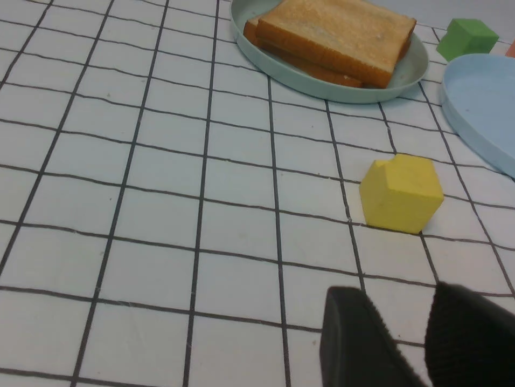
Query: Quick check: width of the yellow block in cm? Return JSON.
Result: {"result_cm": 5.3}
